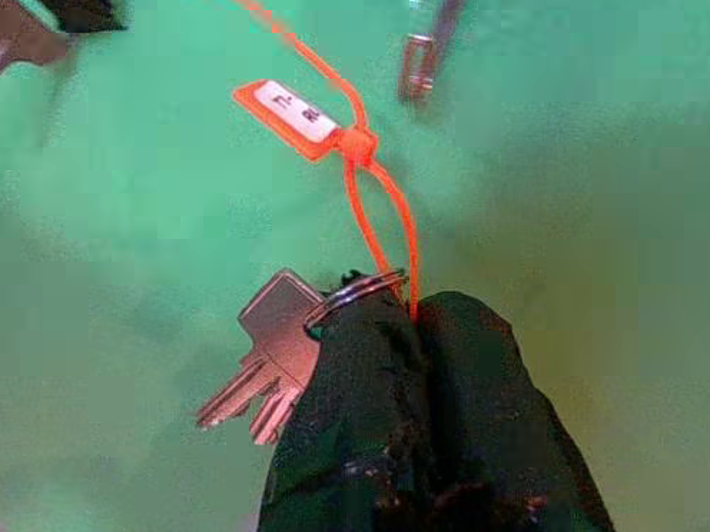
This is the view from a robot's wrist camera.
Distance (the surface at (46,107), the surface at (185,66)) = 2 inches
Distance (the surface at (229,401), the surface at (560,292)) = 3 inches
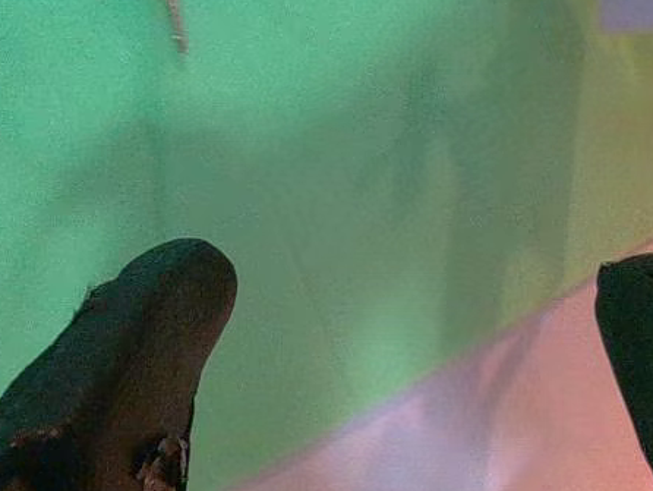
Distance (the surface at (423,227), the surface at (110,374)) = 9 inches
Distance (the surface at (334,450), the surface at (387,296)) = 4 inches
